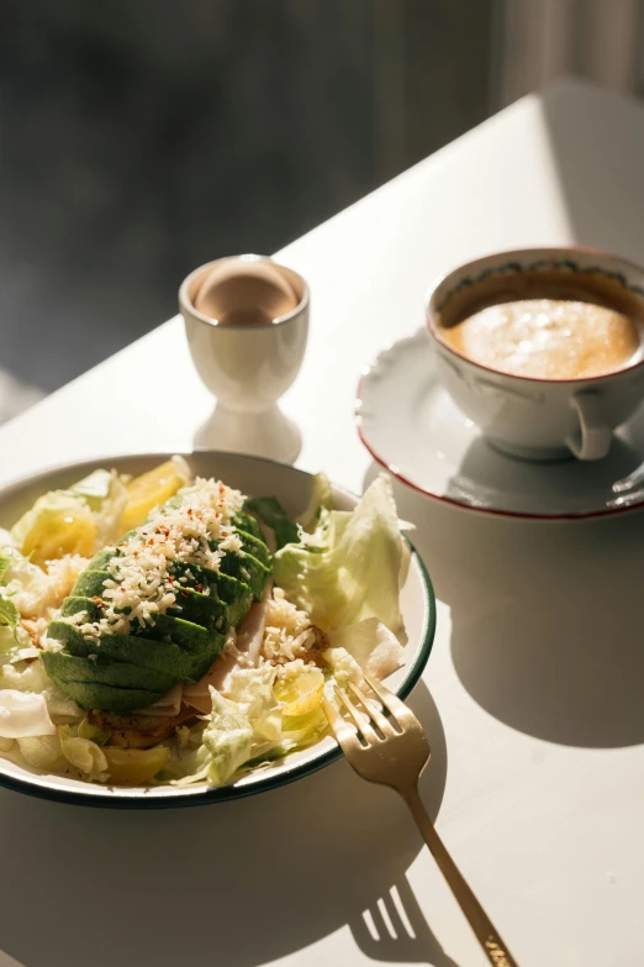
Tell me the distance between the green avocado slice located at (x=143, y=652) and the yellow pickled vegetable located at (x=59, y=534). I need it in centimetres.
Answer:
7.9 cm.
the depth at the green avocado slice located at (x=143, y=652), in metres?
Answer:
0.512 m.
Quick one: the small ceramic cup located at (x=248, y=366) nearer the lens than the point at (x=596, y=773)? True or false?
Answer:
False.
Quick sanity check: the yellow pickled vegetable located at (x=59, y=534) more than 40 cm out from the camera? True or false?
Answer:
True.
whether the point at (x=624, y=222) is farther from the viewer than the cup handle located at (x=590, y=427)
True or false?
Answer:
True.
